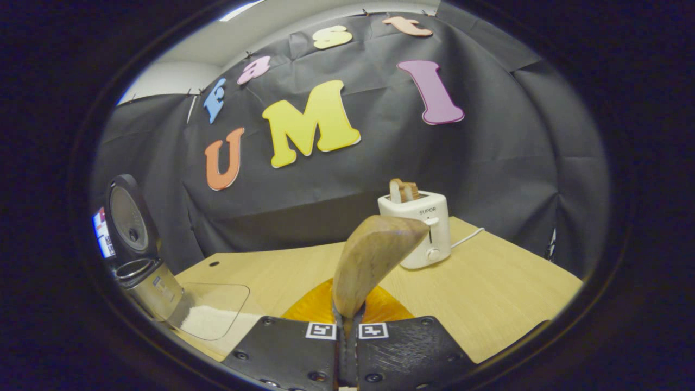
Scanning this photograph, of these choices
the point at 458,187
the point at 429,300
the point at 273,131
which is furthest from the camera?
the point at 273,131

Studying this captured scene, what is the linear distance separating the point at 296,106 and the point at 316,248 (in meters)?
0.62

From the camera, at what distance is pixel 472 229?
0.43 metres

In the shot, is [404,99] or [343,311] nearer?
[343,311]

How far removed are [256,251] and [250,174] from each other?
1.317 ft

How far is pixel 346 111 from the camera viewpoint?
50.9cm

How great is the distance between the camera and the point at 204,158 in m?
0.73

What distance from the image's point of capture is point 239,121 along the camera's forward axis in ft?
2.16

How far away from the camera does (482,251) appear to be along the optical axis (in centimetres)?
31.9

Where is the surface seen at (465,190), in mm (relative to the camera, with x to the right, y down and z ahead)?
(401, -81, 495)

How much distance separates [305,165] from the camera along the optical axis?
593mm

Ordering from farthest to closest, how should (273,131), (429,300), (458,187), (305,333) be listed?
(273,131)
(458,187)
(429,300)
(305,333)

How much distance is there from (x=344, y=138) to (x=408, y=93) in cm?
28.2

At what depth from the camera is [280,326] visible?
0.07 metres

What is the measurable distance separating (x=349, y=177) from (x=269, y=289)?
0.44 m

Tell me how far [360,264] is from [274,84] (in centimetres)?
91.2

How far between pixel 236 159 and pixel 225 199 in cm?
22.2

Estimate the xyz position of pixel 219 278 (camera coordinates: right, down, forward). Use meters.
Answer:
(-0.432, 0.262, 0.453)

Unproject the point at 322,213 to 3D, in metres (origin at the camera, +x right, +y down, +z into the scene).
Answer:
(-0.081, 0.008, 0.619)

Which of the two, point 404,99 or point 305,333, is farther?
point 404,99

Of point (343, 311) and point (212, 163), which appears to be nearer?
point (343, 311)

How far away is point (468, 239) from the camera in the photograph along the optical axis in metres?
0.39

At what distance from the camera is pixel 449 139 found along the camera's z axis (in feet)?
1.48
